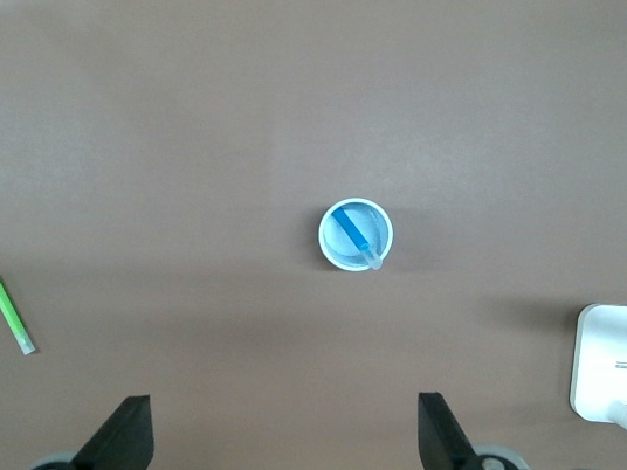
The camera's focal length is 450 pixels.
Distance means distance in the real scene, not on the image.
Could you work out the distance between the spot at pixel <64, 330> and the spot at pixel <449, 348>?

57.3 centimeters

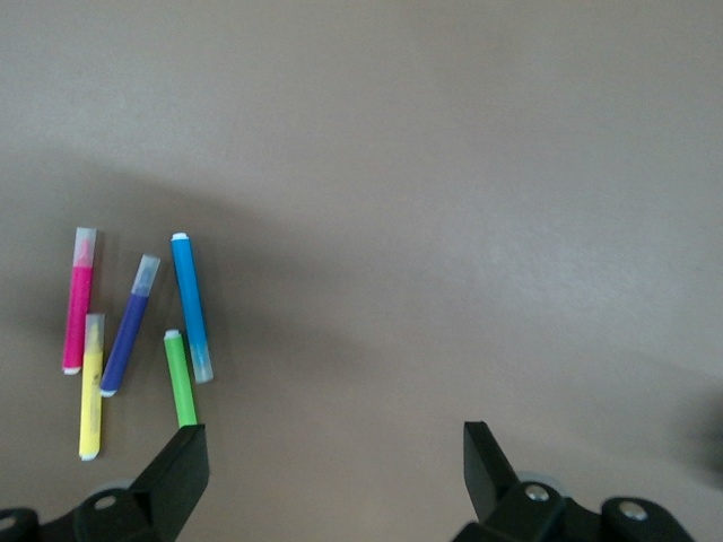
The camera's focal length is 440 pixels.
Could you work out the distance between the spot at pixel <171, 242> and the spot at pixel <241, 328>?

9.9 centimeters

